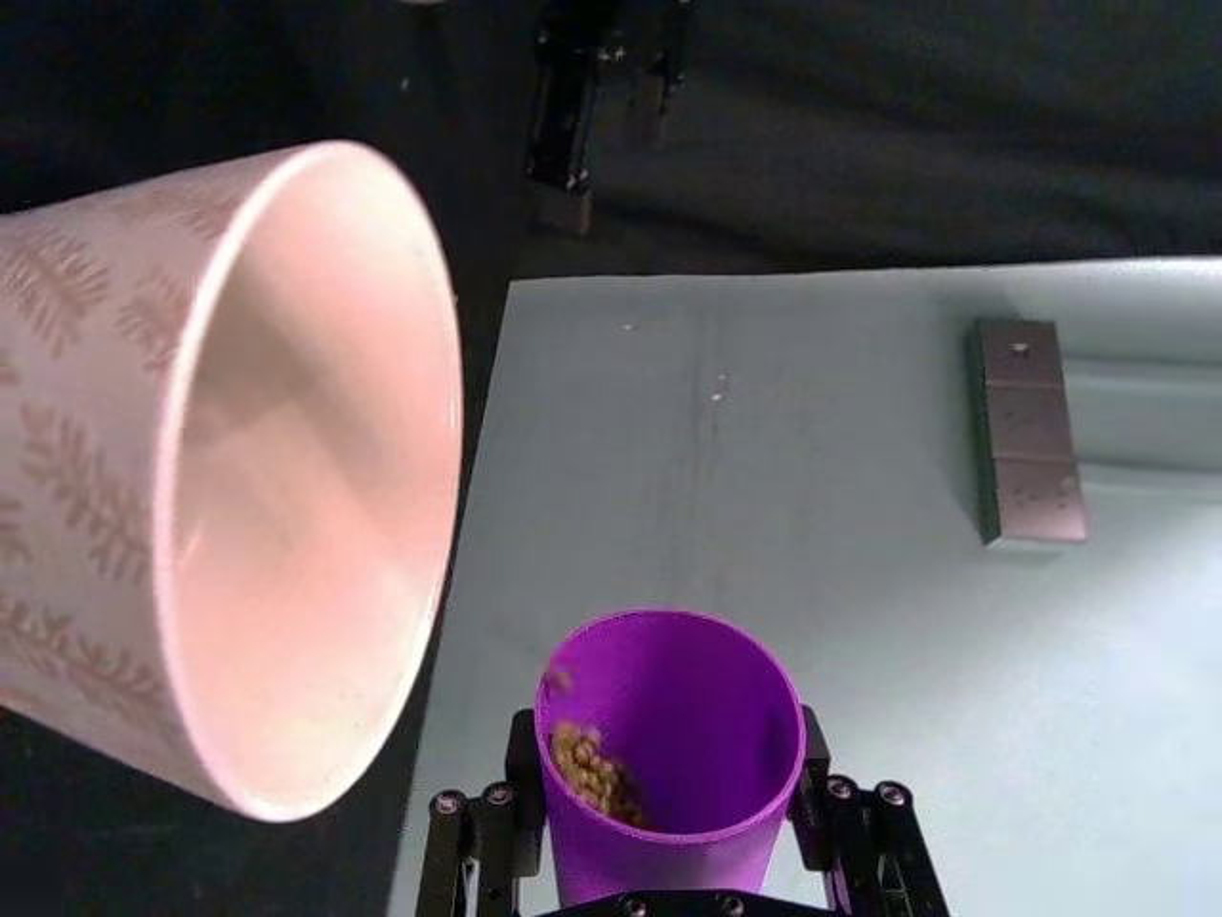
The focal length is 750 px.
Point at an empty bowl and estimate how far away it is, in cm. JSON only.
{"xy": [115, 572], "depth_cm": 9.2}
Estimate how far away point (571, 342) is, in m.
0.90
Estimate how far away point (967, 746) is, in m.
0.71
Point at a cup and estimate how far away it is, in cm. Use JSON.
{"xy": [671, 755], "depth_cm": 16.5}
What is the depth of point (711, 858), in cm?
12.3
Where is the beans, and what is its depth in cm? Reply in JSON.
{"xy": [598, 772], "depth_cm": 16.2}
